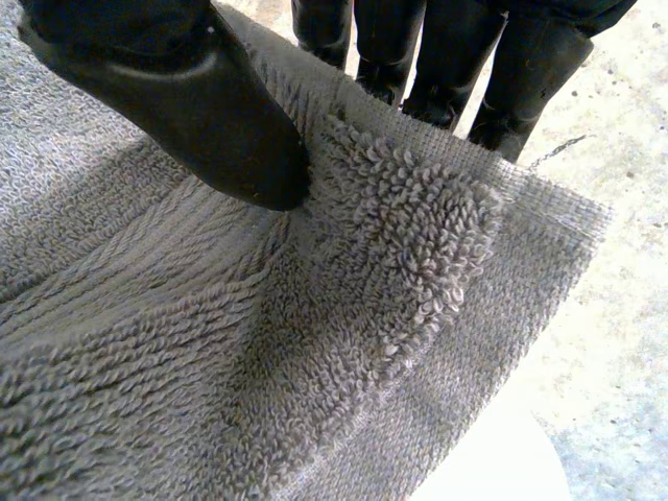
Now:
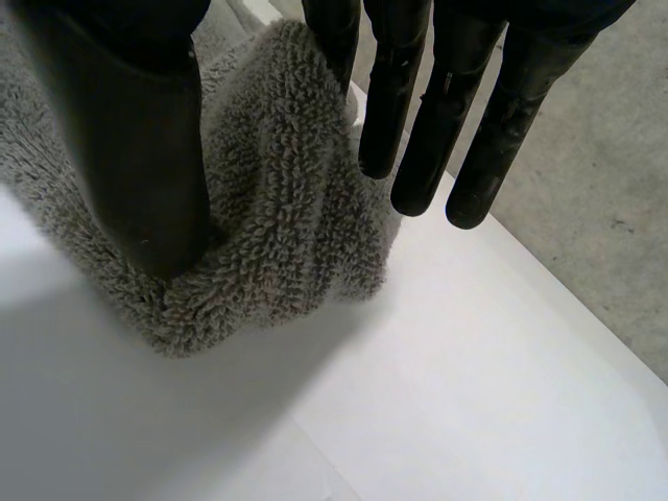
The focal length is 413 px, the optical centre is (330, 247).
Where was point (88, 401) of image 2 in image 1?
out of view
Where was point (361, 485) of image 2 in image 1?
out of view
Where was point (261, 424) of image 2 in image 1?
out of view
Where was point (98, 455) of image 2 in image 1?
out of view
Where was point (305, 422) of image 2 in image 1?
out of view
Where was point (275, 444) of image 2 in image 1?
out of view
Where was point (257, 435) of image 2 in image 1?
out of view
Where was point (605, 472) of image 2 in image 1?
out of view
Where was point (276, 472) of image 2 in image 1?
out of view
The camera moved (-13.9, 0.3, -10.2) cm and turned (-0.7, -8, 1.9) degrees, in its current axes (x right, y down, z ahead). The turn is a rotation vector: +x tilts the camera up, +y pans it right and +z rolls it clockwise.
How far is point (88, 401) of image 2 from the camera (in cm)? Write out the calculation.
Same point in image 1: out of view, so can't triangulate
Estimated depth: about 19.8 cm
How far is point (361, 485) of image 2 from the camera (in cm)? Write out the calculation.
Same point in image 1: out of view, so can't triangulate
Estimated depth: about 24.3 cm
